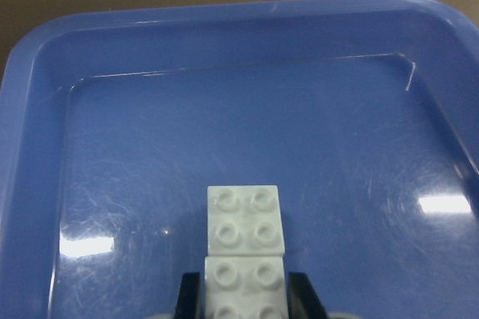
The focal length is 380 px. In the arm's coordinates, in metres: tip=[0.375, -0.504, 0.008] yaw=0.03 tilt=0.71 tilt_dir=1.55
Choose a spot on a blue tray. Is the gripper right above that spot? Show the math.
Blue tray: at (116, 125)
Where the gripper would land: (245, 298)
Error right in the picture ~ -0.067 m
Error up in the picture ~ 0.097 m
Picture right, in the arm's axes = (cos(yaw), sin(yaw)) = (cos(0.03), sin(0.03)) = (1.000, 0.030)
Picture up, in the arm's axes = (-sin(yaw), cos(yaw)) = (-0.030, 1.000)
Move = error right * picture right + error up * picture up = -0.067 * (1.000, 0.030) + 0.097 * (-0.030, 1.000) = (-0.070, 0.095) m
New position = tip + move = (0.375, -0.504) + (-0.070, 0.095) = (0.305, -0.409) m
Distance to move = sqrt((-0.070)**2 + 0.095**2) = 0.118 m
Lined up (within 0.02 m)? 0.118 >= 0.02, so no
